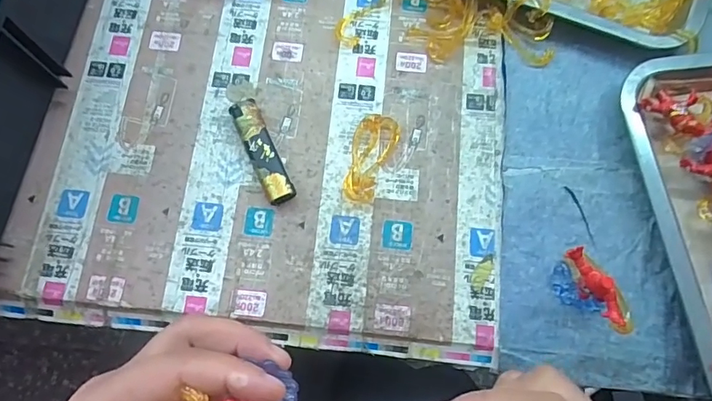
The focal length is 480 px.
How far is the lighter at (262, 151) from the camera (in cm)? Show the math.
Edges: (239, 101), (284, 202)
Physical size ≈ 7.9 cm
Size in pixels = √((284 − 239)² + (202 − 101)²) = 111 px
Depth = focal length × physical size / size in pixels = 480 × 7.9 / 111 = 34.2 cm
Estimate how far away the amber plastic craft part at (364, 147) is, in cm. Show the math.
Edges: (386, 116), (348, 200)
Physical size ≈ 6.6 cm
Size in pixels = √((386 − 348)² + (200 − 116)²) = 92 px
Depth = focal length × physical size / size in pixels = 480 × 6.6 / 92 = 34.4 cm
